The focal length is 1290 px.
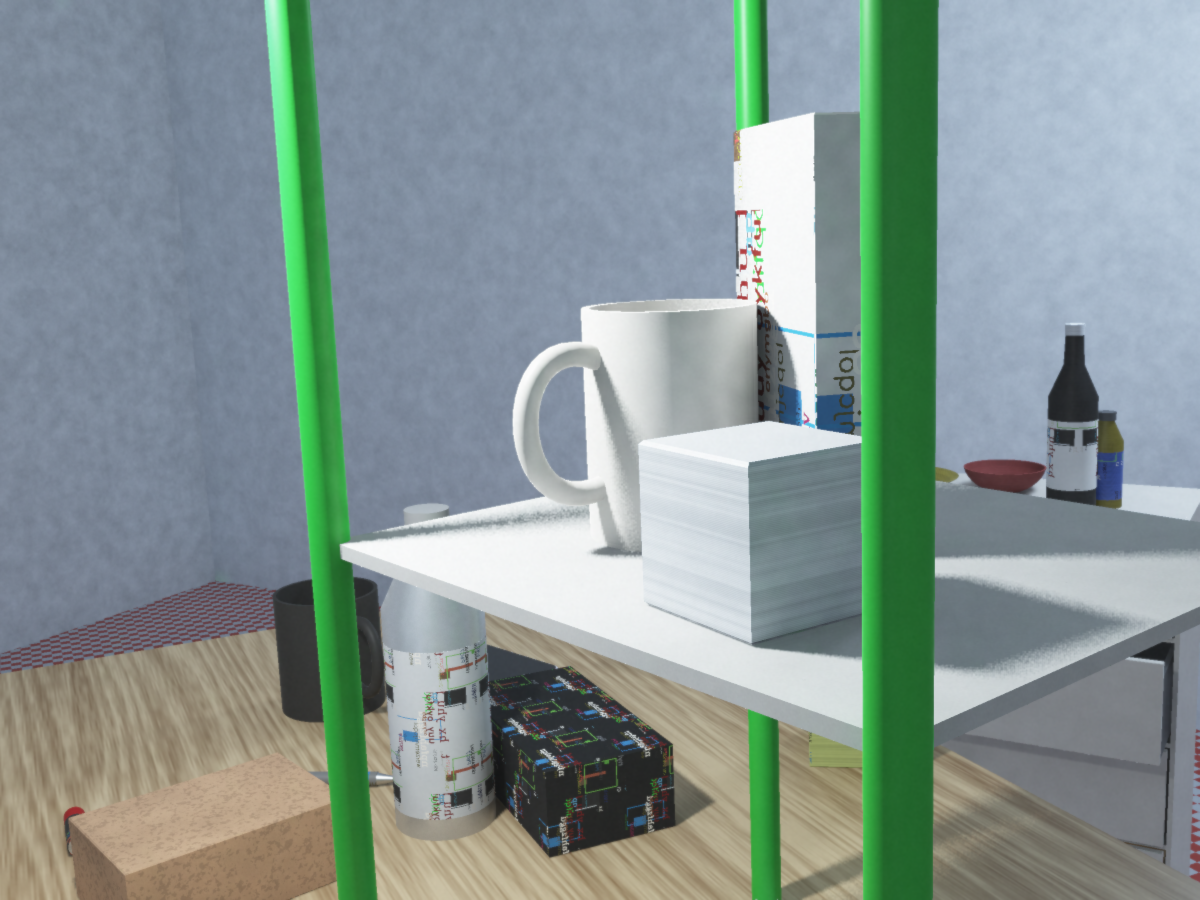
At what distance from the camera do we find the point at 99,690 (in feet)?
3.849

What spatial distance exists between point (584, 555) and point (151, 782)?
601 mm

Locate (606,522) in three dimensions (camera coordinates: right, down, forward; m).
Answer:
(0.003, 0.030, 0.526)

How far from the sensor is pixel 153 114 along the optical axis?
4.720 metres

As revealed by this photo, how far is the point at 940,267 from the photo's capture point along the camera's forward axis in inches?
135.89

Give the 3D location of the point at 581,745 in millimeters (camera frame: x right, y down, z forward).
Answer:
(-12, 197, 859)

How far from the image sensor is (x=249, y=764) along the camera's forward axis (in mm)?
865

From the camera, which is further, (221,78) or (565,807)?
(221,78)

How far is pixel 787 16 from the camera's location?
3.544 meters

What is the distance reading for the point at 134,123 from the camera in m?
4.649

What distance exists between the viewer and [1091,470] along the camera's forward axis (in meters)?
2.043

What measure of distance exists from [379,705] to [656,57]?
300.7 cm

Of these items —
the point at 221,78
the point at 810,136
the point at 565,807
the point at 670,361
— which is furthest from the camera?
the point at 221,78

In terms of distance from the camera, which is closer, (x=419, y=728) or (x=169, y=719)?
(x=419, y=728)

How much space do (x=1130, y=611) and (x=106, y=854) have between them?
592 millimetres

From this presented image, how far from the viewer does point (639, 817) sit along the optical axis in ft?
2.805

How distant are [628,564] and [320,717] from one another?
0.651 m
